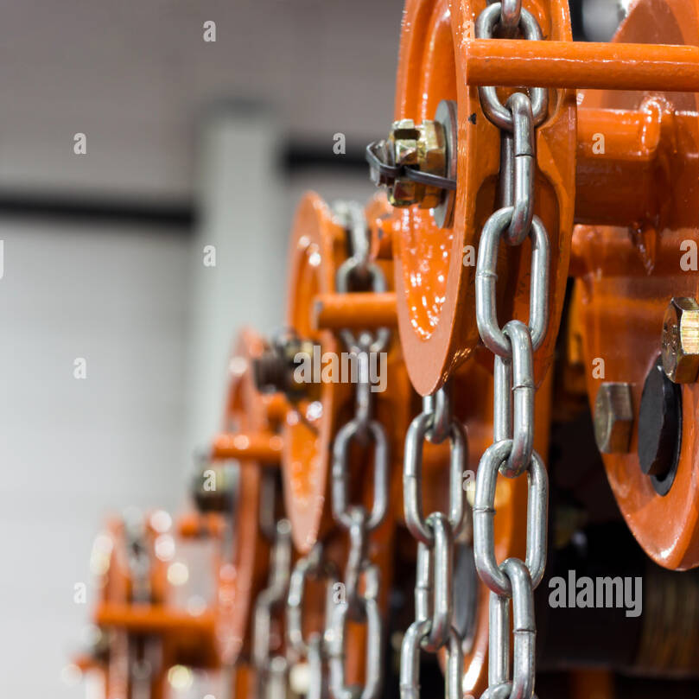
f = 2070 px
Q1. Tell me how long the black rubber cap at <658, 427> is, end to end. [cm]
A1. around 3.0cm

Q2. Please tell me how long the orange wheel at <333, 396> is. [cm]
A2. around 10.7cm

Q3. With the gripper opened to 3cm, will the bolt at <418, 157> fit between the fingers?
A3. yes

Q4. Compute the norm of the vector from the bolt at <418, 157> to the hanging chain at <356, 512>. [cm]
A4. I get 14.9cm.

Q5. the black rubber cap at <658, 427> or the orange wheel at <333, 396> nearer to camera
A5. The black rubber cap is in front.

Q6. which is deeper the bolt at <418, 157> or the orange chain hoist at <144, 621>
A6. The orange chain hoist is the farther one.

